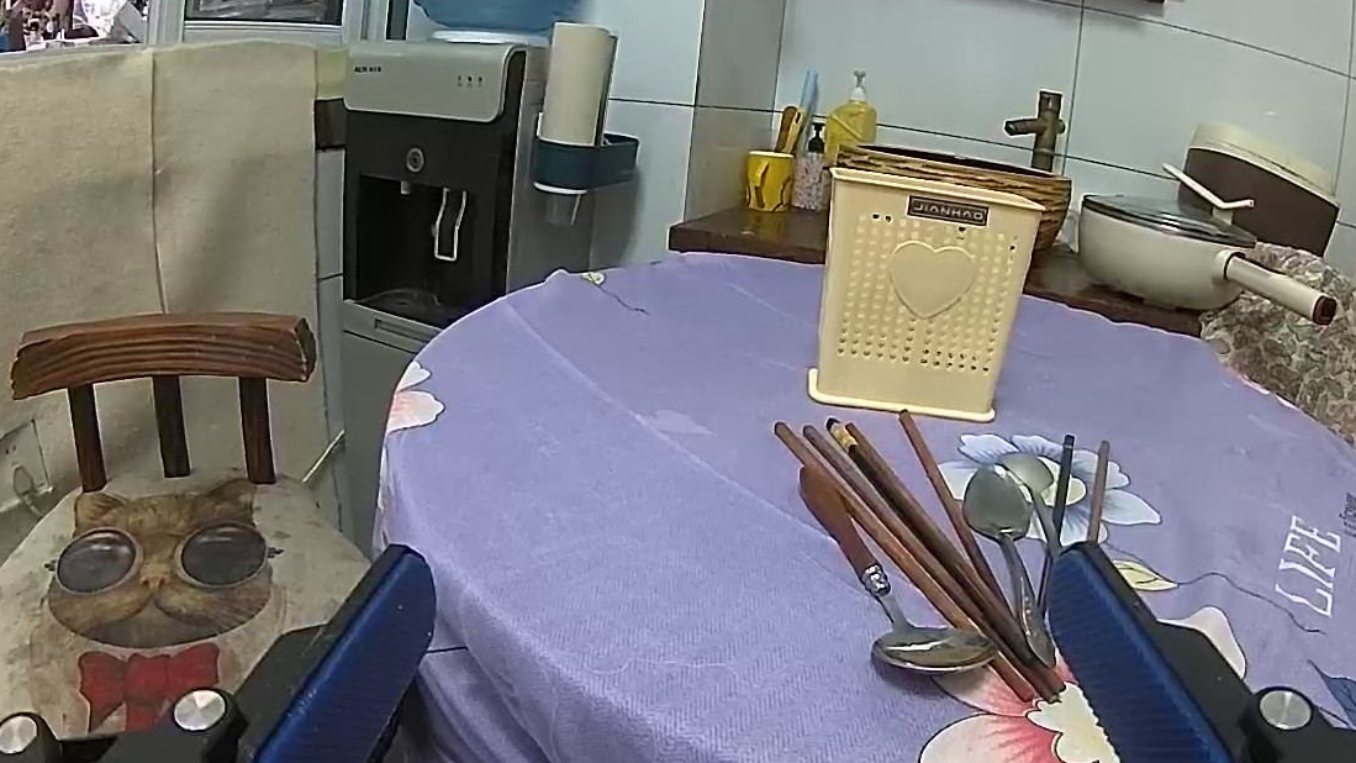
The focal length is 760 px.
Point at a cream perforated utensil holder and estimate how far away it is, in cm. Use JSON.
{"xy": [924, 263], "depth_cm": 48.4}
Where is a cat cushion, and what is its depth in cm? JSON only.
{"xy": [143, 592], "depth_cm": 34.8}
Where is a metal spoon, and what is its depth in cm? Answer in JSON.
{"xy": [993, 503], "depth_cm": 38.0}
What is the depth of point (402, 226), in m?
1.088
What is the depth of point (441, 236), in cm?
104.7
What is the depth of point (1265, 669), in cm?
24.4
